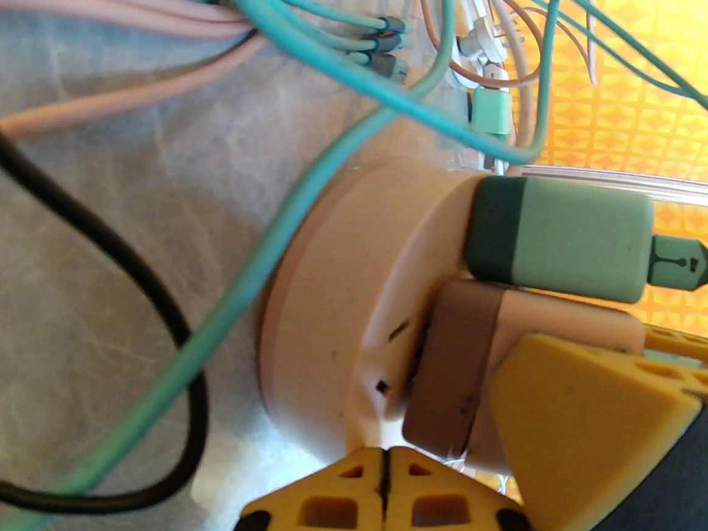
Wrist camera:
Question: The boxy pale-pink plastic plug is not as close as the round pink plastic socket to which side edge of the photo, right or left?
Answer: left

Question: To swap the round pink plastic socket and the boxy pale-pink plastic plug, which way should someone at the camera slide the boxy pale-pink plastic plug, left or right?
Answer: left

